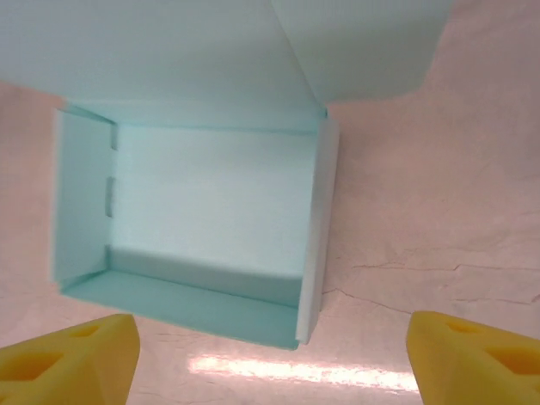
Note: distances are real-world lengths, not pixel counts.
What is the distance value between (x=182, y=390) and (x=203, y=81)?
0.630ft

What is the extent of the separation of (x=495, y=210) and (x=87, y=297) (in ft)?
0.724

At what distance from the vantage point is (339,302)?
184 millimetres

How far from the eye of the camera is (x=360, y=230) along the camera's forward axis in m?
0.180

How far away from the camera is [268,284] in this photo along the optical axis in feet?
0.641

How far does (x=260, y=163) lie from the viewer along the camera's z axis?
0.195 meters

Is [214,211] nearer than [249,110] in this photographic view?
No

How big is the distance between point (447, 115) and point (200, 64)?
123 mm

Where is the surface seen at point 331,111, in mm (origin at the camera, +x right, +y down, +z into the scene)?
(33, -49, 182)

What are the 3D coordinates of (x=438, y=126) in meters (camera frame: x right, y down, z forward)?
(0.083, -0.037, 0.167)

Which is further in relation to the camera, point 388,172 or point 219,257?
point 219,257

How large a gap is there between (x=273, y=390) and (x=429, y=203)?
0.138 meters

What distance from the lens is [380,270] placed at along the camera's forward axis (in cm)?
17.7

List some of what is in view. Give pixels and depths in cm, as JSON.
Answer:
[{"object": "paper box", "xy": [210, 211], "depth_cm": 20.5}]

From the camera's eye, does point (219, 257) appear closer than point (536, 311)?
No

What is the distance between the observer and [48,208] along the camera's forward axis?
244 millimetres

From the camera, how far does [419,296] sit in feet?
0.565

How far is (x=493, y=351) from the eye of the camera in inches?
2.70
